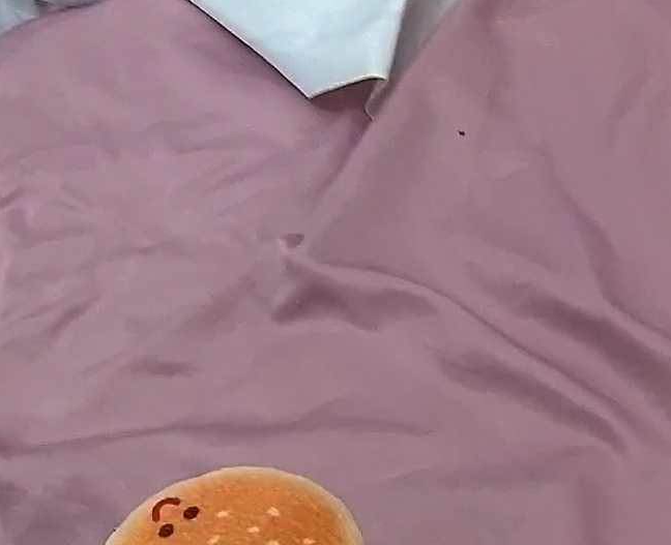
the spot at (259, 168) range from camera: 35 centimeters
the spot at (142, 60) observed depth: 45 centimeters
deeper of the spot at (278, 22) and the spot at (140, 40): the spot at (140, 40)
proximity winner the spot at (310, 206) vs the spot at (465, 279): the spot at (465, 279)
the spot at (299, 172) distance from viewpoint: 34 centimeters
